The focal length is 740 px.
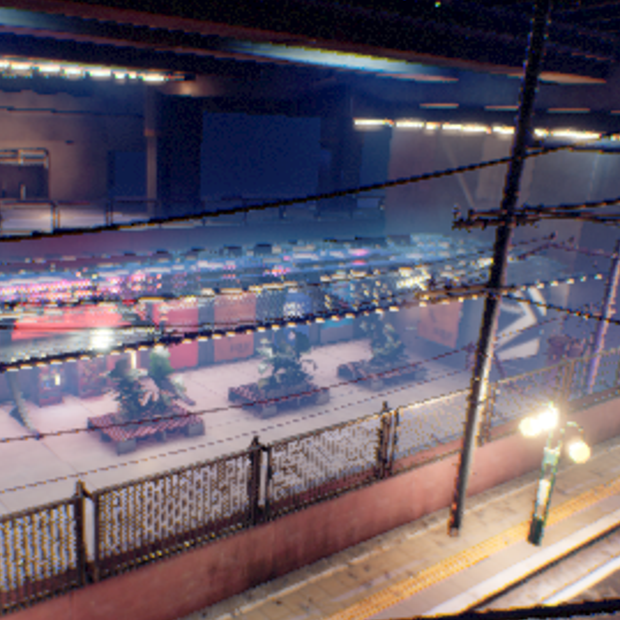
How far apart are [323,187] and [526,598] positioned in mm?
45309

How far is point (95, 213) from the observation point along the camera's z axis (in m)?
48.4

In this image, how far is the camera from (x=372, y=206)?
210ft

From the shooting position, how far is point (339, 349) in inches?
1690

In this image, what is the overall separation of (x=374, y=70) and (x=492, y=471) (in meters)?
15.4

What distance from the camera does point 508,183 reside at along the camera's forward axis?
10.7 meters

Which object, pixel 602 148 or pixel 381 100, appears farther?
pixel 381 100

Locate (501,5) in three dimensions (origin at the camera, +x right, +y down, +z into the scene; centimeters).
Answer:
(453, -717, 1915)

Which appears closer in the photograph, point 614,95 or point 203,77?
point 614,95

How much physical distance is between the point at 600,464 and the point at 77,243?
23716 millimetres

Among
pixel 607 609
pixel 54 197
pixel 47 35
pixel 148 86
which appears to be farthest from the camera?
pixel 54 197

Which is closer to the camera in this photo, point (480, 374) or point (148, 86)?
point (480, 374)

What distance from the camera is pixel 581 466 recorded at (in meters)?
15.1

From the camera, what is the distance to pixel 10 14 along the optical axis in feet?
55.6

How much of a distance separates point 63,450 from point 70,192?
29.8 metres

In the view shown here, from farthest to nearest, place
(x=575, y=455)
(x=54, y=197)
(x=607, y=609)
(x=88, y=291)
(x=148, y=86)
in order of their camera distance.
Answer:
(x=54, y=197)
(x=148, y=86)
(x=88, y=291)
(x=575, y=455)
(x=607, y=609)

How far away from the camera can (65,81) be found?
5161 cm

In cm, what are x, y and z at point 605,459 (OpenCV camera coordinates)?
(612, 322, 1557)

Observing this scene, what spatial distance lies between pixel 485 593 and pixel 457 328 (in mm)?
30251

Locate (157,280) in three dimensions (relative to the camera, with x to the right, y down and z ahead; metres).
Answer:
(-6.98, -1.19, 33.44)

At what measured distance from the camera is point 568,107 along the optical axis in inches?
966

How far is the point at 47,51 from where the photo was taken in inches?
1127

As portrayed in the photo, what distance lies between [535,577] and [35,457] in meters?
20.4
